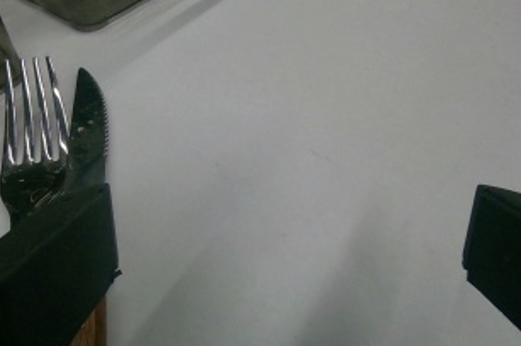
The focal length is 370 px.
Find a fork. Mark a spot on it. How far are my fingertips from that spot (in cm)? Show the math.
Where the fingertips would meet: pixel (287, 197), depth ≈ 11.4 cm
Fork: pixel (33, 177), depth ≈ 13.6 cm
Ahead = object depth - fingertip depth = 13.6 - 11.4 = 2.2 cm
Right of the fingertips ≈ -9.3 cm
Down from the fingertips ≈ -0.6 cm
Total distance = √(ahead² + right² + down²) = √(2.2² + (-9.3)² + (-0.6)²) = 9.6 cm
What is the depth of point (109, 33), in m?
0.19
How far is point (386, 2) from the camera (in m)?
0.25
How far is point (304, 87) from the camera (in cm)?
18.7
